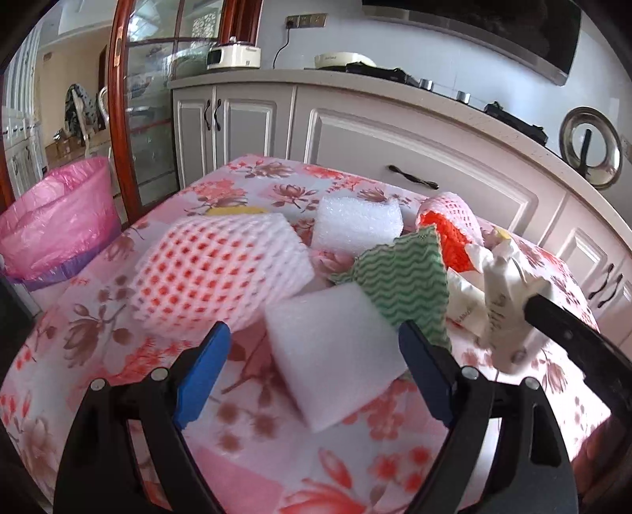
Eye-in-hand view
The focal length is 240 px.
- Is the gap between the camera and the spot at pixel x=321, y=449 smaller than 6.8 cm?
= no
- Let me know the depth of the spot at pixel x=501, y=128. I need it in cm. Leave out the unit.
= 32.3
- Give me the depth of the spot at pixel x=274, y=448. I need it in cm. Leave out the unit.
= 11.0
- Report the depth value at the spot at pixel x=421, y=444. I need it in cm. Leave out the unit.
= 11.5
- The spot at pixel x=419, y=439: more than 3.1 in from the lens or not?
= yes
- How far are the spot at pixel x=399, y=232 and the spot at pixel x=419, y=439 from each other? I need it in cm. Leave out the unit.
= 18.2
